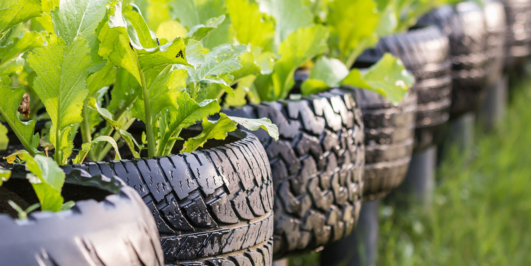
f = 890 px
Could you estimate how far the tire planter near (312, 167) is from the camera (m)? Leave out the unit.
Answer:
1.319
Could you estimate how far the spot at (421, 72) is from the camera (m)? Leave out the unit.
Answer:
1.865
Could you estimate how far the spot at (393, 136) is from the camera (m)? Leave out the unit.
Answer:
1.692
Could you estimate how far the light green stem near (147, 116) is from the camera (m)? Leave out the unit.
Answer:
1.074
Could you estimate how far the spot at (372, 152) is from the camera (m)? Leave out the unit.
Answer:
1.674
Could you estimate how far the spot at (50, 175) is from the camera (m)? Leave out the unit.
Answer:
0.853
